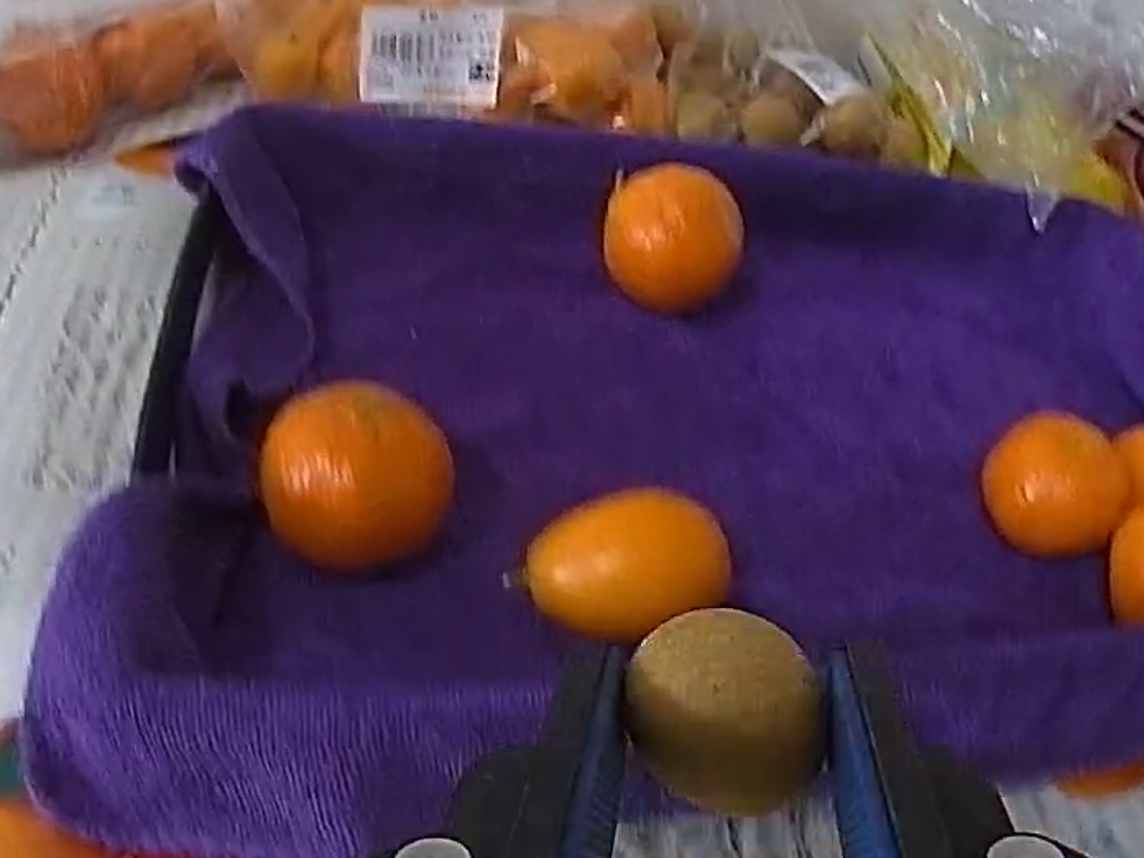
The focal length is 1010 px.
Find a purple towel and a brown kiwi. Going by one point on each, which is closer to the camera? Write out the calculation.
Purple towel: pixel (824, 342), depth ~ 32.1 cm
Brown kiwi: pixel (725, 707), depth ~ 10.5 cm
Comparison: 10.5 < 32.1
Closer to the camera: brown kiwi
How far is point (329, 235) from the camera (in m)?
0.287
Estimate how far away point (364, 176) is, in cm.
29.1
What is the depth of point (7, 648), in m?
0.170
